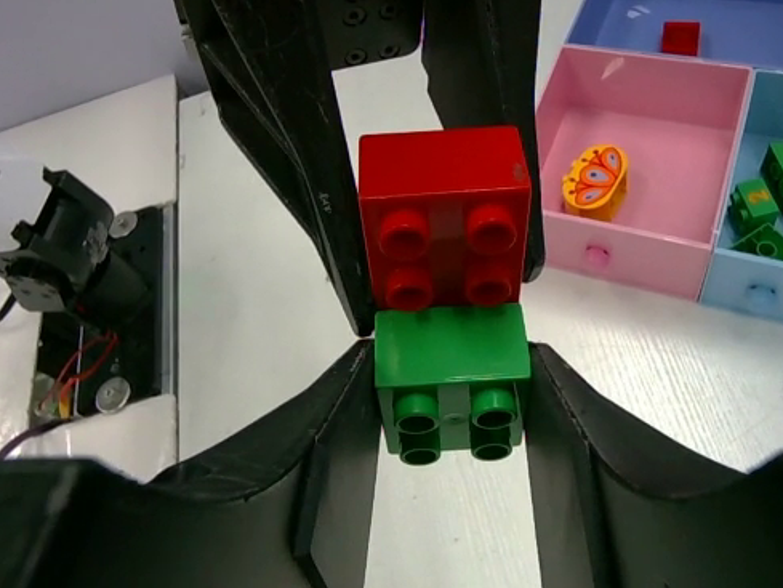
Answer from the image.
[request] If x runs from the photo's left edge rightward, is the green studded plastic brick @ (751, 204)'s x minus the green lego @ (452, 364)'s x positive?
A) no
B) yes
[reply] B
[request] From the camera's perspective, is 'to the right of the green studded plastic brick @ (751, 204)' a wrong description of where the green lego @ (452, 364) is?
A) no
B) yes
[reply] B
[request] If the items were numbered upward starting from the bottom of the picture, which of the green lego @ (452, 364) or the green studded plastic brick @ (751, 204) gets the larger number?
A) the green studded plastic brick
B) the green lego
[reply] A
